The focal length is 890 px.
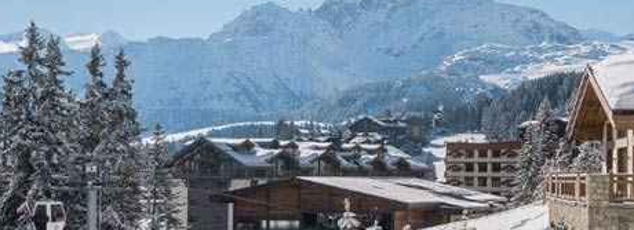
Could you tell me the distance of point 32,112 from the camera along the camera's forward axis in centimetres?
4264

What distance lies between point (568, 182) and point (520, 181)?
4901 cm

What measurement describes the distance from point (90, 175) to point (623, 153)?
25445 millimetres

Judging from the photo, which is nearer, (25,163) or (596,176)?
(596,176)

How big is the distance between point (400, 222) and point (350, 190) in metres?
3.97

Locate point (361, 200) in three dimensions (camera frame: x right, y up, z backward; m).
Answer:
(2.92, -5.59, -57.52)

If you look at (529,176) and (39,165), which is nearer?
(39,165)

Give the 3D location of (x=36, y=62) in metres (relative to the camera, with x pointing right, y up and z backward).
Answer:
(-13.82, 2.55, -44.10)

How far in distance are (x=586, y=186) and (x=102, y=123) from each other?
93.7 ft

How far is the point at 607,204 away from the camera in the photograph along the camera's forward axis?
23.6m

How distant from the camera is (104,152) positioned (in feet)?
146

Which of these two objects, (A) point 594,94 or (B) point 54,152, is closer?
(A) point 594,94

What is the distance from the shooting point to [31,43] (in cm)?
4449

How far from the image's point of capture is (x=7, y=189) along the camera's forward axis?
142 ft

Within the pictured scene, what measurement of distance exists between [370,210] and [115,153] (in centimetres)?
1878

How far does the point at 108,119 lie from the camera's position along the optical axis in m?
46.3

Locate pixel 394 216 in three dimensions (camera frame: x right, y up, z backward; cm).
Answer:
(513, -674, -5815)

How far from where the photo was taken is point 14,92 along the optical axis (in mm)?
43324

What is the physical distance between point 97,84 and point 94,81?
8.0 inches

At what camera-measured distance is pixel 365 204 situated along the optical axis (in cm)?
5744

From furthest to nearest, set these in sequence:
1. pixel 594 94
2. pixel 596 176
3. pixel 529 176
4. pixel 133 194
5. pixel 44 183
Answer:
pixel 529 176, pixel 133 194, pixel 44 183, pixel 594 94, pixel 596 176

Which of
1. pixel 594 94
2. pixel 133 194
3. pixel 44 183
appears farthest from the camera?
pixel 133 194

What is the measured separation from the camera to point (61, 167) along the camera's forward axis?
42625 millimetres
